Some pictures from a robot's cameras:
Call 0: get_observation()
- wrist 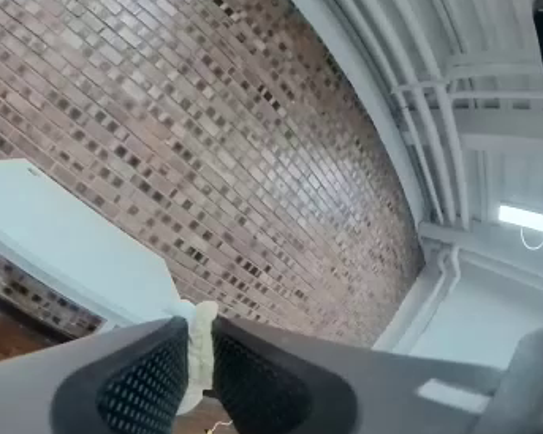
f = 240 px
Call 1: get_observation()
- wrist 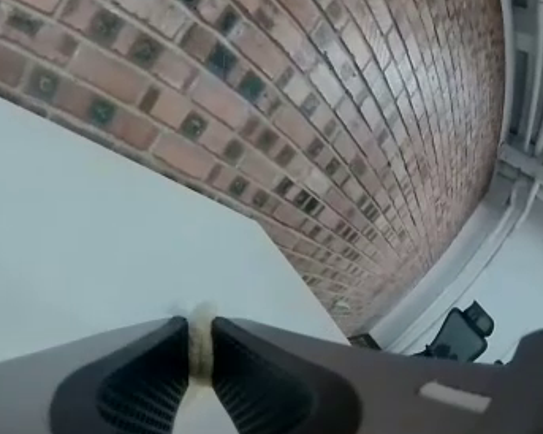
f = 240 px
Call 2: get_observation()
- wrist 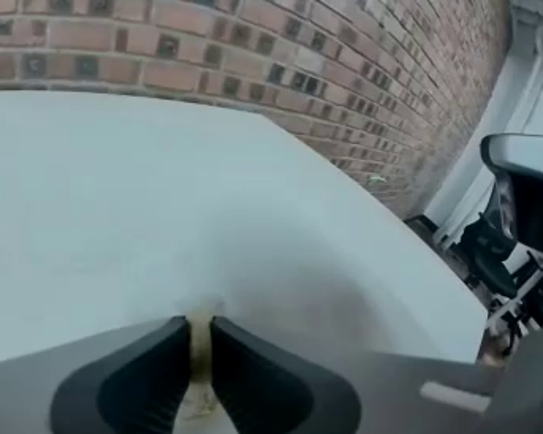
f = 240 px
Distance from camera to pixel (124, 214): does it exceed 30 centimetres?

No

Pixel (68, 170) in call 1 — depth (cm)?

20.1

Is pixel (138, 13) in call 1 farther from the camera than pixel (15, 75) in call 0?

No

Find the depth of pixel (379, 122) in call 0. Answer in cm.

189.0

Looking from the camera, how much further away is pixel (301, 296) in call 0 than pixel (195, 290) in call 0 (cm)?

54.4

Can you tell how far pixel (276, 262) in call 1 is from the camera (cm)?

45.3

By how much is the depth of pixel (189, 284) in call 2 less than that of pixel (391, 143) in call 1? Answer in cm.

62.9

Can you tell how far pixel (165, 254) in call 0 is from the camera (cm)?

110.2

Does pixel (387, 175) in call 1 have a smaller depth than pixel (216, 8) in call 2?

No

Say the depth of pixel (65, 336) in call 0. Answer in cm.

87.4

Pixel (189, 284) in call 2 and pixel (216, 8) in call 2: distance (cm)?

51.5

